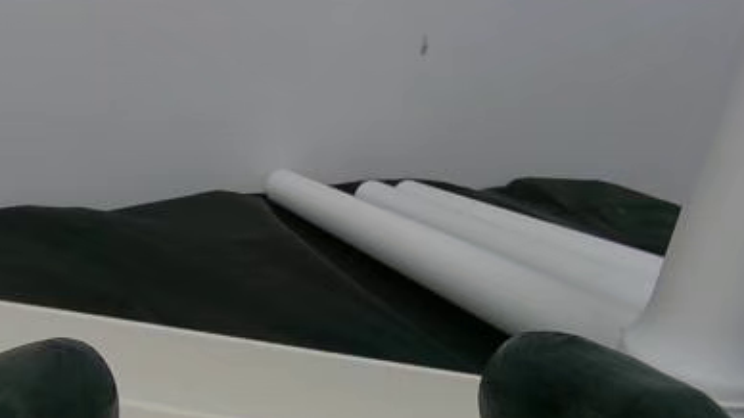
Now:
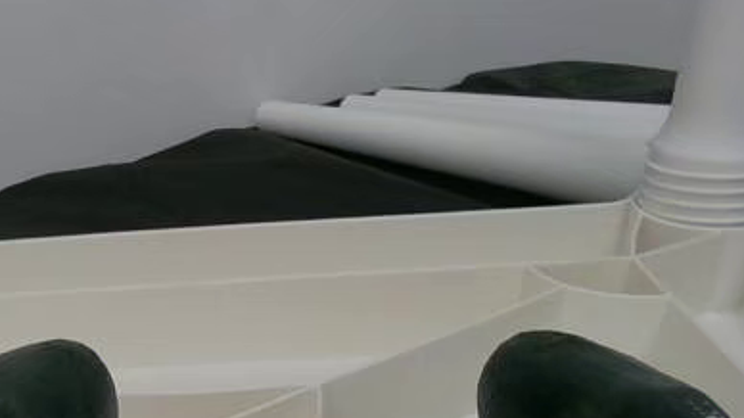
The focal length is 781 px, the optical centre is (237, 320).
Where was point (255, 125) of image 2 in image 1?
[264, 192]
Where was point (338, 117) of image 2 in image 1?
[348, 208]
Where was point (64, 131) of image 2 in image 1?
[54, 166]
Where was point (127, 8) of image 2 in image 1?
[144, 52]
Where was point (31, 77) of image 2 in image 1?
[28, 105]
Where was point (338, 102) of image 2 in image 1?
[354, 187]
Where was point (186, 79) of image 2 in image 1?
[197, 134]
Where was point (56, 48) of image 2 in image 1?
[60, 80]
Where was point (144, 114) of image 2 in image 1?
[144, 162]
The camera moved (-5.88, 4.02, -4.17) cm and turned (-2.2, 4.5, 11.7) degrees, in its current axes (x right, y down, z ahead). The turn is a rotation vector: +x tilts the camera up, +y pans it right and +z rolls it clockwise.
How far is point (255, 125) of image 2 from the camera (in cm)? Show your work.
Match in image 1: (264, 192)
Lens distortion: small
Corrected for the turn = (264, 192) rotated by (2.2, -4.5, -11.7) degrees = (173, 164)
Shift in x = 173 − 255 = -82 px
Pixels from centre = 173 − 237 = -64 px
Depth = (focal length × move right − pixels from centre × move ahead) / shift = (781 × (-5.88) − (-64) × (-4.17)) / (-82) = (-4592.28 − 266.88) / (-82) = -4859.16 / (-82) = 59.3 cm
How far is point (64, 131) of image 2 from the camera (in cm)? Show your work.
Match in image 1: (54, 166)
Lens distortion: small
Corrected for the turn = (54, 166) rotated by (2.2, -4.5, -11.7) degrees = (-45, 179)
Shift in x = -45 − 64 = -109 px
Pixels from centre = -45 − 237 = -282 px
Depth = (focal length × move right − pixels from centre × move ahead) / shift = (781 × (-5.88) − (-282) × (-4.17)) / (-109) = (-4592.28 − 1175.94) / (-109) = -5768.22 / (-109) = 52.9 cm
